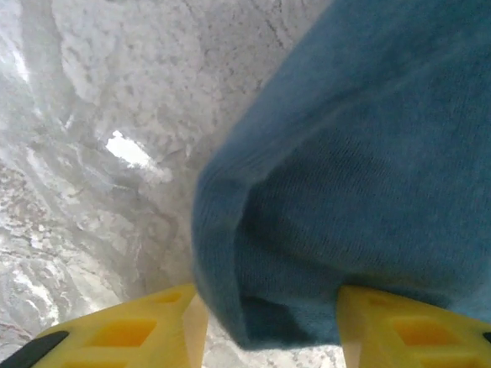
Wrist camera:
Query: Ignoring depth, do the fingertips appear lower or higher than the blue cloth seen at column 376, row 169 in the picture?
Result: lower
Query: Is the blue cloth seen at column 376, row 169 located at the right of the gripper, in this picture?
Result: yes
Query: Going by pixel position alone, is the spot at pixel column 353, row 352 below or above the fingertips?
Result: below
